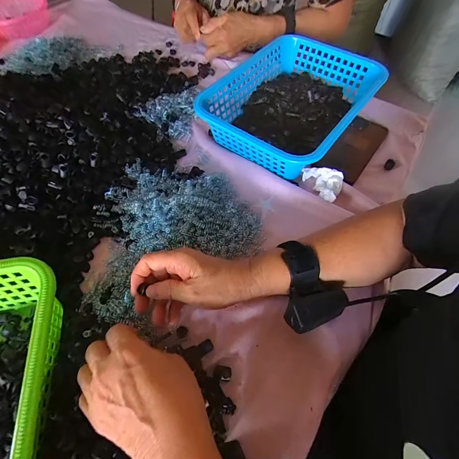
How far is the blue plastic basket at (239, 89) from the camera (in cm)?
46.6
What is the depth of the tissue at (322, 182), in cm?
41.4
